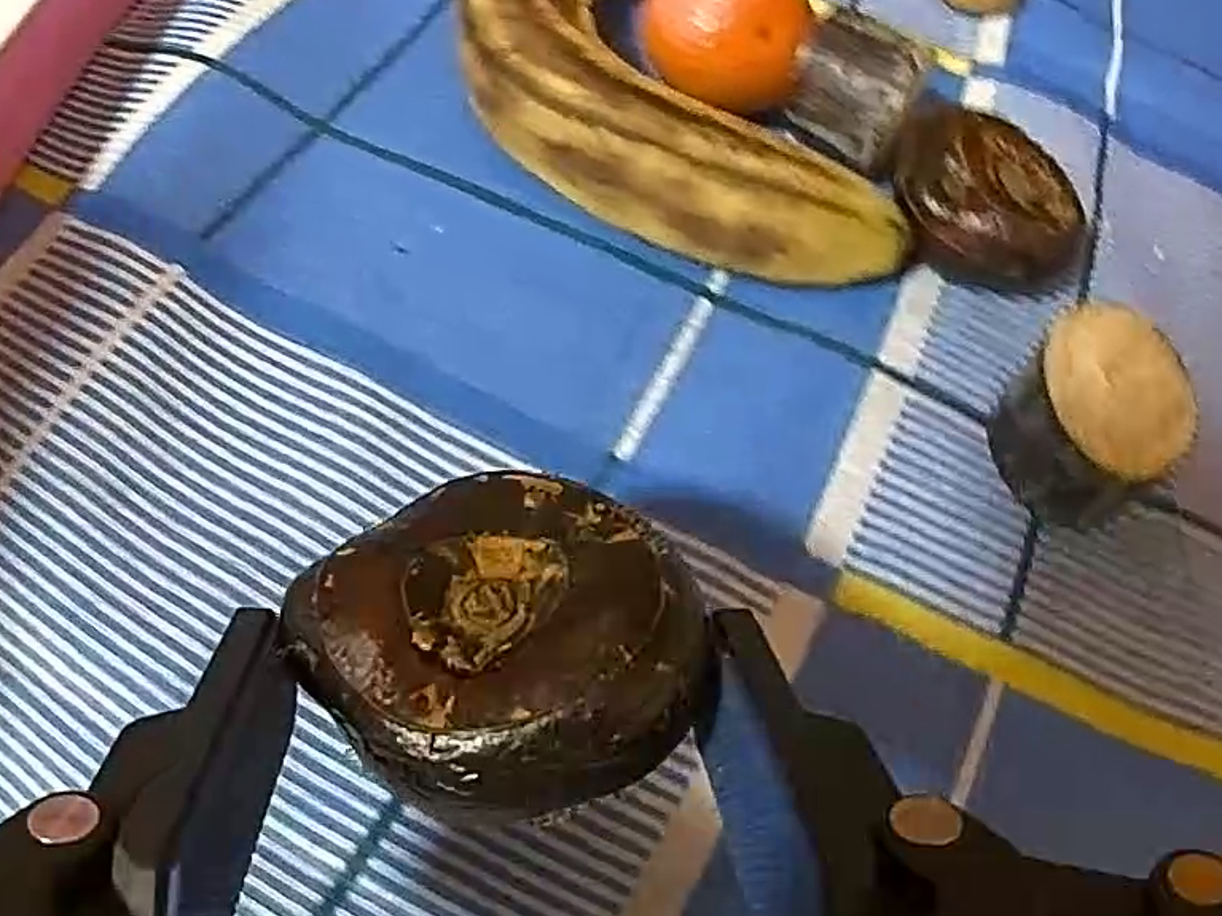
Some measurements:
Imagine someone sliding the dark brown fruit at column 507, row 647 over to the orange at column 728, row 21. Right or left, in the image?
Right.
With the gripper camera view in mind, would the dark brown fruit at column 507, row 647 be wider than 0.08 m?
No.
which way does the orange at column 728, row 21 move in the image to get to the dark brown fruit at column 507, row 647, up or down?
Down.
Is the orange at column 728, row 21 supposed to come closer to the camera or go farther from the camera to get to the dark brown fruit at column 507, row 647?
Closer.
